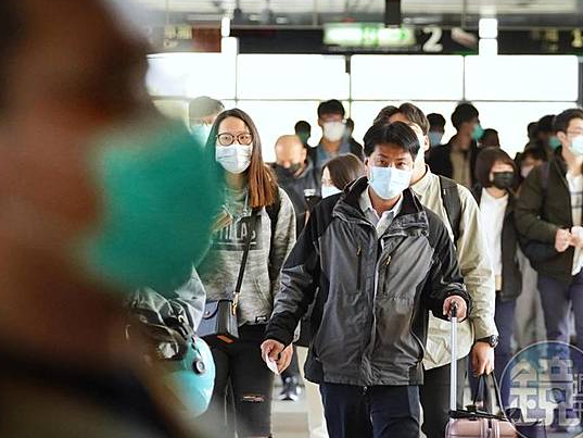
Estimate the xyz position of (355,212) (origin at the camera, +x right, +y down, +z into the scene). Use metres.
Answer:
(0.23, -0.02, 8.58)

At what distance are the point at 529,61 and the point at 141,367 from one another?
26081 millimetres

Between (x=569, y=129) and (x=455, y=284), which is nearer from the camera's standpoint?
(x=455, y=284)

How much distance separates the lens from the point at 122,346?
3.54 ft

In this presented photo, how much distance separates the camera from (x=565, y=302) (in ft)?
47.5

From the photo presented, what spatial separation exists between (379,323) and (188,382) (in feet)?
23.1

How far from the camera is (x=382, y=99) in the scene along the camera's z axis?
1161 inches

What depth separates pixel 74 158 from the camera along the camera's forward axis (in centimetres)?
103

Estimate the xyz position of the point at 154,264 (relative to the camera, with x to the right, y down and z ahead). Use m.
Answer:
(-0.06, 0.02, 1.09)

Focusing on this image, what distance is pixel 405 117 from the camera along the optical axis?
979cm

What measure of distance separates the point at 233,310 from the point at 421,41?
14709 millimetres

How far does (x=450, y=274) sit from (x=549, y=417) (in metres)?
4.60

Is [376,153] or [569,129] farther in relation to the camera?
[569,129]

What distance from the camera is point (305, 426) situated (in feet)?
47.9

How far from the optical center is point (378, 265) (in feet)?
27.7

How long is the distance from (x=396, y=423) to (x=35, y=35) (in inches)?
295

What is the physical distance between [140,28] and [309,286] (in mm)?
7713

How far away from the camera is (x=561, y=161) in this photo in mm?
14249

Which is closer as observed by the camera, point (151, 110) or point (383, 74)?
point (151, 110)

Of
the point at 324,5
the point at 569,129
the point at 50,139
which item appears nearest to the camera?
the point at 50,139

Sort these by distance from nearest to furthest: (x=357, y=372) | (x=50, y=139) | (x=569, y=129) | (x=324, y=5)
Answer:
(x=50, y=139) → (x=357, y=372) → (x=569, y=129) → (x=324, y=5)

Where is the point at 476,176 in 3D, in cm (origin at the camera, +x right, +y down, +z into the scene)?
(122, -28, 1563)

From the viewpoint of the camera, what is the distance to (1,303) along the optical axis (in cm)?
102
